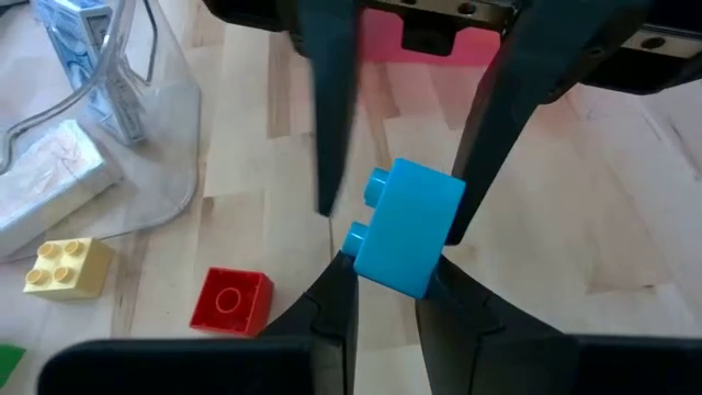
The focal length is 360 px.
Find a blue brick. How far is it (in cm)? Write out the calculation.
Location: (408, 224)
Opposite edges: (378, 283), (424, 165)
Apparent span = sqrt((424 - 378)^2 + (283 - 165)^2) = 127 px
Real span ≈ 3.0 cm
Distance = focal length * real span / apparent span = 360 * 3.0 / 127 = 8.5 cm
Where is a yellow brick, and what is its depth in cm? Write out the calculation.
Location: (55, 269)
Opposite edges: (62, 299), (75, 238)
Apparent span = sqrt((75 - 62)^2 + (299 - 238)^2) = 62 px
Real span ≈ 3.6 cm
Distance = focal length * real span / apparent span = 360 * 3.6 / 62 = 20.9 cm
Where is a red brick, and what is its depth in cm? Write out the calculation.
Location: (231, 302)
Opposite edges: (199, 296), (270, 306)
Apparent span = sqrt((270 - 199)^2 + (306 - 296)^2) = 72 px
Real span ≈ 3.7 cm
Distance = focal length * real span / apparent span = 360 * 3.7 / 72 = 18.5 cm
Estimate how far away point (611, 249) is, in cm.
19.3
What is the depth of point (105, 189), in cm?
25.4
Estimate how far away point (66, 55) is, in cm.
24.8
